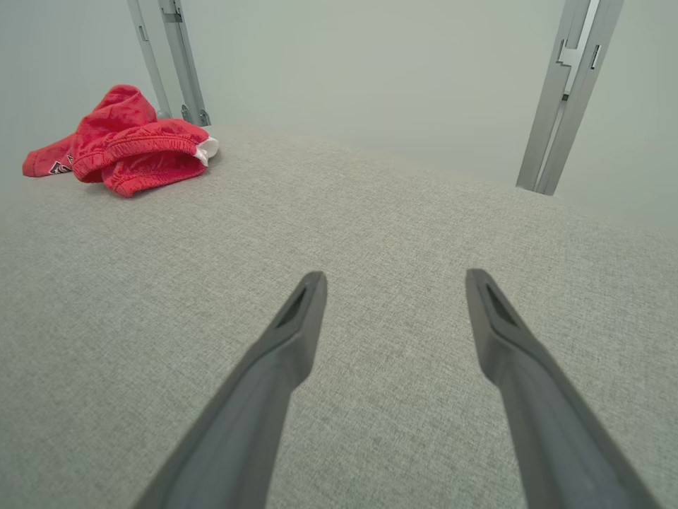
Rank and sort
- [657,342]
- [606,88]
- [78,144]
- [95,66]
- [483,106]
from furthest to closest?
[95,66] > [483,106] > [606,88] > [78,144] > [657,342]

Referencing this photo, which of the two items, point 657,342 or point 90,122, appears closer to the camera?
point 657,342

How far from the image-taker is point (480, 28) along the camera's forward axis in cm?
57.9

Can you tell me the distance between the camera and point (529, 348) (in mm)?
72

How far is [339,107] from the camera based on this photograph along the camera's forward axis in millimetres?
847

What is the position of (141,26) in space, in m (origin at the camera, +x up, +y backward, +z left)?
(0.615, -0.981, 0.530)

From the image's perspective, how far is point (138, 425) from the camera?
196mm

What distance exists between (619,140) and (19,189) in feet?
2.815

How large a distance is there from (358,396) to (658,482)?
0.148m

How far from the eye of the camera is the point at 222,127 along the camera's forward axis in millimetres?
582

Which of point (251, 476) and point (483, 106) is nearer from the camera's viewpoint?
point (251, 476)

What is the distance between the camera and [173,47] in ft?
3.473

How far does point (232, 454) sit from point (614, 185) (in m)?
0.735

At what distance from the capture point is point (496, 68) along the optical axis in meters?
0.593

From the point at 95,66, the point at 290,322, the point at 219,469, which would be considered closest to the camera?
the point at 219,469

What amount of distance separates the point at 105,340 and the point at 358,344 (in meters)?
0.163

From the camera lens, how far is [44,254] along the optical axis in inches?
12.53

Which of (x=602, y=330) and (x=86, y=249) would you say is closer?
(x=602, y=330)

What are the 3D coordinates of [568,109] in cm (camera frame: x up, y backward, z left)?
(25.2, -55.5, -39.9)

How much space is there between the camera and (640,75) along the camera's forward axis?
47.1cm

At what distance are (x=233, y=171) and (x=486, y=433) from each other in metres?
0.369

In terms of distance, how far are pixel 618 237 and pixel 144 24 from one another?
3.975ft

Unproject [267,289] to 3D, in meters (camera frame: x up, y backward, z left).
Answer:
(-0.025, -0.256, 0.050)
